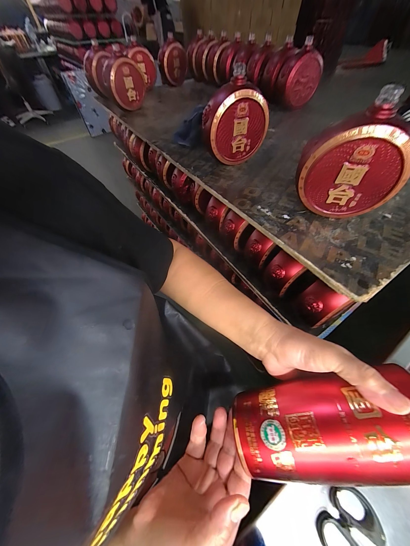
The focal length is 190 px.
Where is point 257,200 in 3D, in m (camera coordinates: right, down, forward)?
(0.102, -0.141, 0.371)

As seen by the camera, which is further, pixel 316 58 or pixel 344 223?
pixel 316 58

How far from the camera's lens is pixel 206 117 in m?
0.373

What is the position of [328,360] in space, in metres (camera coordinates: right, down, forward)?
(0.114, 0.081, 0.178)

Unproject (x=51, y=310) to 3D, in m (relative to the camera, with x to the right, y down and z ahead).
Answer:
(-0.103, 0.025, 0.129)

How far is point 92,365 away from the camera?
13.7 cm

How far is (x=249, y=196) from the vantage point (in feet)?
1.243

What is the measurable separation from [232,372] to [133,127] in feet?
2.509

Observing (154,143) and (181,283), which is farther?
(154,143)

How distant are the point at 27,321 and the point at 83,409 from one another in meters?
0.067

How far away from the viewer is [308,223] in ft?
1.072

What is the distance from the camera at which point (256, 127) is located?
1.297 ft

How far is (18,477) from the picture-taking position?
0.090 metres

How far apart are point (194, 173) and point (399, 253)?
0.405 meters

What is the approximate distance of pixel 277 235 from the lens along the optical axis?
12.28 inches

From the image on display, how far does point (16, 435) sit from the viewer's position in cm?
9.8

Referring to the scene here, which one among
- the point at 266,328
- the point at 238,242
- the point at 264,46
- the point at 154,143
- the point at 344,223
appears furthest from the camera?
the point at 264,46

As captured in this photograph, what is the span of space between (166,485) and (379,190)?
0.451m

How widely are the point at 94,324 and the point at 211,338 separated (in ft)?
0.869

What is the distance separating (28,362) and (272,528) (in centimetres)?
30.3

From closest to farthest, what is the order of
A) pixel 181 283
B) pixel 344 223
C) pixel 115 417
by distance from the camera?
pixel 115 417, pixel 181 283, pixel 344 223

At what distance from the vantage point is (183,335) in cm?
35.8

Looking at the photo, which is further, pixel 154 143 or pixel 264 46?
pixel 264 46
